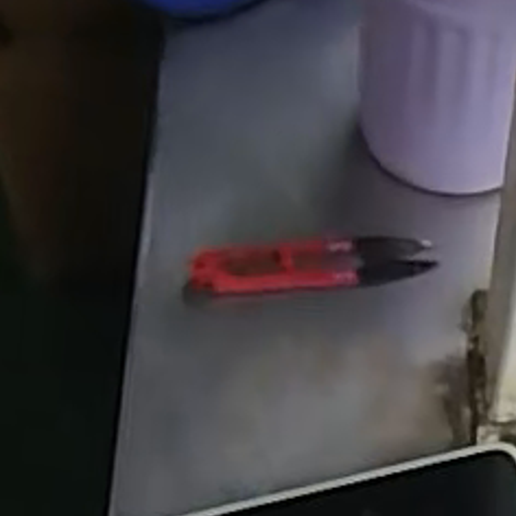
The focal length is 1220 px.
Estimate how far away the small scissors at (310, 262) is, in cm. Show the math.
Edge pixels: (187, 275), (433, 254)
Real size across the line of sight ≈ 10.5 cm
Size in pixels = √((433 − 187)² + (275 − 254)²) = 247 px
Distance = focal length × real size / size in pixels = 1220 × 10.5 / 247 = 51.9 cm
